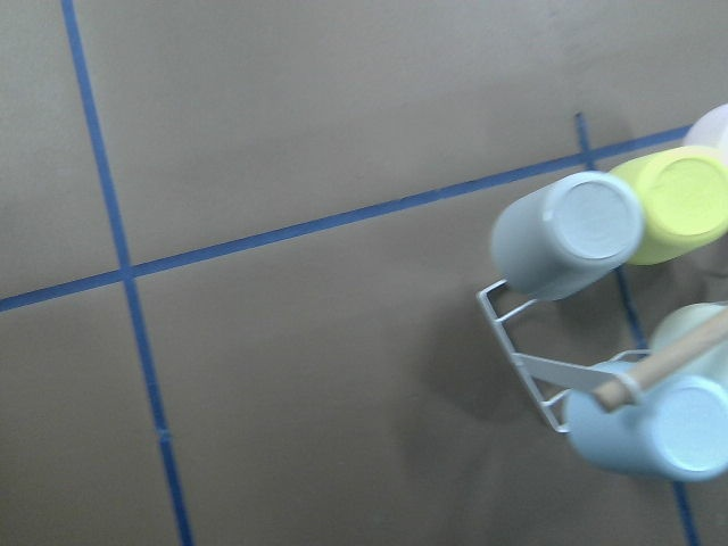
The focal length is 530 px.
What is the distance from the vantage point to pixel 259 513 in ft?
1.397

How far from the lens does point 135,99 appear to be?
1.458 ft

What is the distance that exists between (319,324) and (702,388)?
0.882 feet

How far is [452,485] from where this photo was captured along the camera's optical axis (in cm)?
43.3

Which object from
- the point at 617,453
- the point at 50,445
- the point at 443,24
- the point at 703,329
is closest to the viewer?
the point at 703,329

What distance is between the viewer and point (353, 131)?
450 millimetres

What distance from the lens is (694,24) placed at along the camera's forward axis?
467 mm

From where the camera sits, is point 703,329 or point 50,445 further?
point 50,445

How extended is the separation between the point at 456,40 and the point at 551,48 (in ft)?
0.273

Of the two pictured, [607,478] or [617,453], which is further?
[607,478]

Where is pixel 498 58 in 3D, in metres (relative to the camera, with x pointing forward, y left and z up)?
(0.458, -0.116, 0.189)

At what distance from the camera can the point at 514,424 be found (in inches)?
17.27

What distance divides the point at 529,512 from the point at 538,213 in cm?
26.8

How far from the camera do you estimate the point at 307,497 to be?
0.428 m

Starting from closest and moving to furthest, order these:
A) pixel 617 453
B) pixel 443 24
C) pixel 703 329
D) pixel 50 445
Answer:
pixel 703 329, pixel 617 453, pixel 50 445, pixel 443 24

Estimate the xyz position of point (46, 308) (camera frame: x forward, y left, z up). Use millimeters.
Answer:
(430, 259, -27)

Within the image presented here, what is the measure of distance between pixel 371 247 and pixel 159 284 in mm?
177

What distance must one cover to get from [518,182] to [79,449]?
0.423 metres

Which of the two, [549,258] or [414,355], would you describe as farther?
[414,355]

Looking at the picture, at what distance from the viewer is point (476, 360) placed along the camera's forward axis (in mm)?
441

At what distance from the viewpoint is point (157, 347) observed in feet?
1.416

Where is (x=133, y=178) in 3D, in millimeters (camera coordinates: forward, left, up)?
(441, 192, 82)

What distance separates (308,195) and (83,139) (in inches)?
7.60
